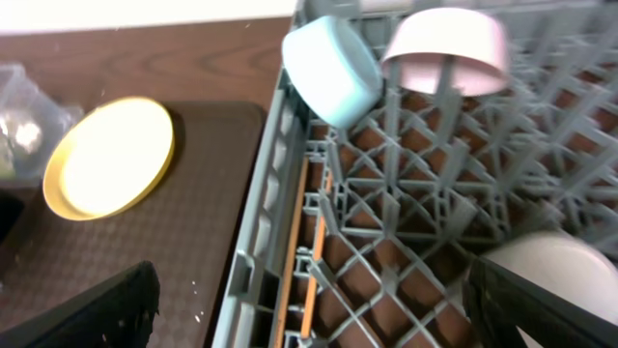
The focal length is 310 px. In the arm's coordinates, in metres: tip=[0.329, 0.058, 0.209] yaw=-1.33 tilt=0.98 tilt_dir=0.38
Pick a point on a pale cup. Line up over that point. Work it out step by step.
Pale cup: at (550, 261)
Spot straight below the gripper: (355, 334)
Offset right in the picture ≈ 0.123 m
Offset up in the picture ≈ 0.031 m
Picture right, in the arm's axes = (cos(yaw), sin(yaw)) = (cos(-1.33), sin(-1.33)) = (0.238, -0.971)
Picture up, in the arm's axes = (-sin(yaw), cos(yaw)) = (0.971, 0.238)
Move = offset right × picture right + offset up × picture up = 0.123 × (0.238, -0.971) + 0.031 × (0.971, 0.238) = (0.059, -0.112) m
Goal = tip + move = (0.329, 0.058) + (0.059, -0.112) = (0.388, -0.054) m
Distance to move = √(0.059² + (-0.112)²) = 0.127 m
Already lined up (within 0.02 m)? 0.127 ≥ 0.02, so no
